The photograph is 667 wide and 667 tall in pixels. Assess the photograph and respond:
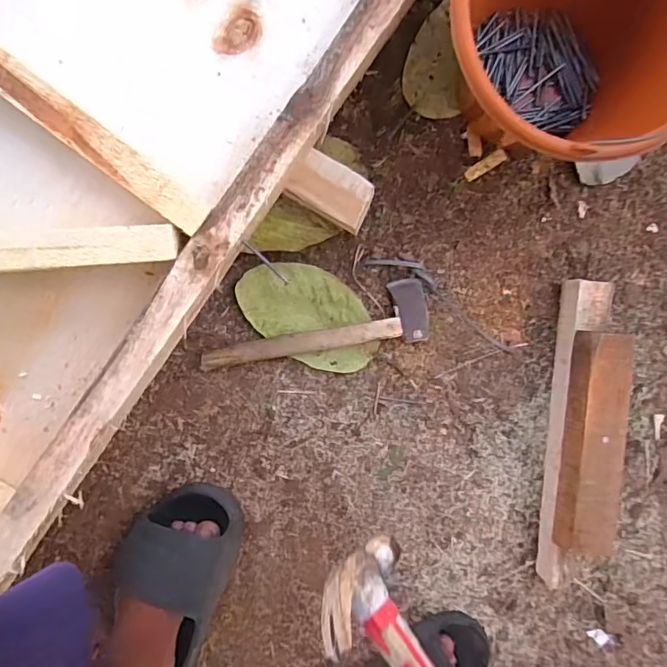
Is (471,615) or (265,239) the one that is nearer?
(265,239)

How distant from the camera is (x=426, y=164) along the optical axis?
1.986ft

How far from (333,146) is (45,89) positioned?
0.29 meters

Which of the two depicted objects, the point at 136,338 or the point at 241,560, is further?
the point at 241,560

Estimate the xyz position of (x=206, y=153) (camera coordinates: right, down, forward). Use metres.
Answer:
(-0.135, -0.191, 0.538)

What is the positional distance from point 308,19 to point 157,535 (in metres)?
0.60

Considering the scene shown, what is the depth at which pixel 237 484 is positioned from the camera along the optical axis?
0.61 m

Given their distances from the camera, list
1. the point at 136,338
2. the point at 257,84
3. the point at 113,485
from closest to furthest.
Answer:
the point at 136,338, the point at 257,84, the point at 113,485

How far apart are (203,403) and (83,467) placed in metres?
0.14

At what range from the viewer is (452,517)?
62.8 cm

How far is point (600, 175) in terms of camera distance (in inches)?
24.01

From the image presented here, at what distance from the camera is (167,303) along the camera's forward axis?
0.49 m

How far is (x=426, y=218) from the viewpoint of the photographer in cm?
60.8

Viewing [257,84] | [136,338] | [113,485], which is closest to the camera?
[136,338]

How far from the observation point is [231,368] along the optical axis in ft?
1.95

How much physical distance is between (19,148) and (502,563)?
72.4 centimetres

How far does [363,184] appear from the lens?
0.55m

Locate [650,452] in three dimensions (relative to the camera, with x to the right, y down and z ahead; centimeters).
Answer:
(40.8, 15.3, 65.3)

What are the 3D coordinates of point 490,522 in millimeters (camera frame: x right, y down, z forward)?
(196, 237, 634)

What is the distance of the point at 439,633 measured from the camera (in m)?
0.61

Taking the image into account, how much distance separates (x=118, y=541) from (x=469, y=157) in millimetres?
618

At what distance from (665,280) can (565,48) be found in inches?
12.04

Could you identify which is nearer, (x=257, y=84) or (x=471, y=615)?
(x=257, y=84)
